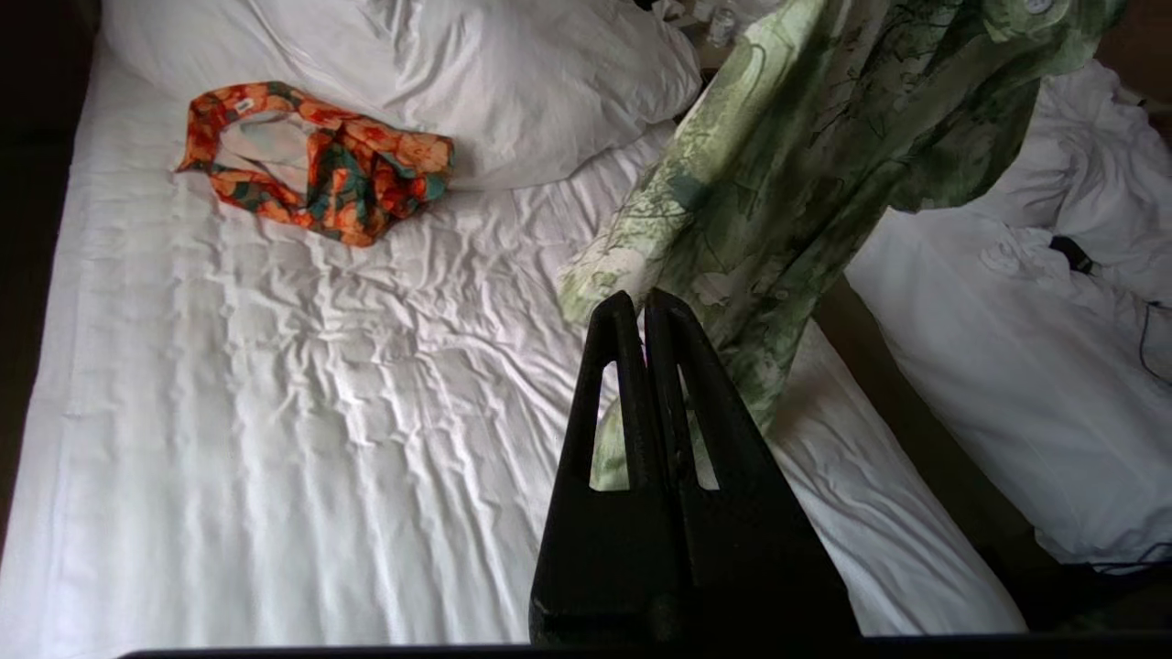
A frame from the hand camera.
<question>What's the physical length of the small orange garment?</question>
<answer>17.0 in.</answer>
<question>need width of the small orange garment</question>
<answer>8.3 in.</answer>
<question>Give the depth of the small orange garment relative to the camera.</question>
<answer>36.2 in.</answer>
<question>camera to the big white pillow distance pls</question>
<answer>41.0 in.</answer>
